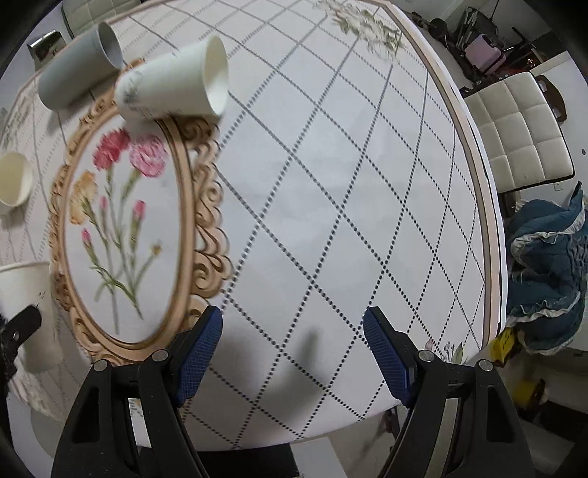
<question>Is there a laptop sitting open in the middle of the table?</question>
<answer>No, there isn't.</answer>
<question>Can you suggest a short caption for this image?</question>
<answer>Gripper over a flower-patterned table</answer>
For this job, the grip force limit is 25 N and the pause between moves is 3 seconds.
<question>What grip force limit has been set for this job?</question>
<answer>The grip force limit is 25 N.</answer>
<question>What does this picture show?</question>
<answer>Black gripper fingers reach over a table with a white diamond-patterned covering and a printed floral oval, with several cups on the left and a white cushioned seat and blue fabric on the right.</answer>
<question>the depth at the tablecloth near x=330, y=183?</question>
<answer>18.3 cm.</answer>
